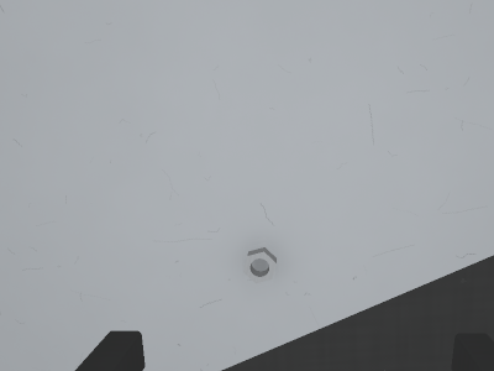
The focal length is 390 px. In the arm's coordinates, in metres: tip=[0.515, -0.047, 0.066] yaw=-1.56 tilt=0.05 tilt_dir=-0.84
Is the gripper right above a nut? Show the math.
Nut: pixel (256, 273)
Where the gripper would land: (291, 238)
Offset right in the picture ≈ -0.023 m
Offset up in the picture ≈ -0.023 m
Picture right, in the arm's axes = (cos(yaw), sin(yaw)) = (cos(-1.56), sin(-1.56)) = (0.011, -1.000)
Picture up, in the arm's axes = (-sin(yaw), cos(yaw)) = (1.000, 0.011)
Move = offset right * picture right + offset up * picture up = -0.023 * (0.011, -1.000) + (-0.023) * (1.000, 0.011) = (-0.023, 0.023) m
New position = tip + move = (0.515, -0.047) + (-0.023, 0.023) = (0.492, -0.024) m
Length of the move = sqrt((-0.023)^2 + 0.023^2) = 0.033 m
Lined up (within 0.02 m)? 0.033 >= 0.02, so no
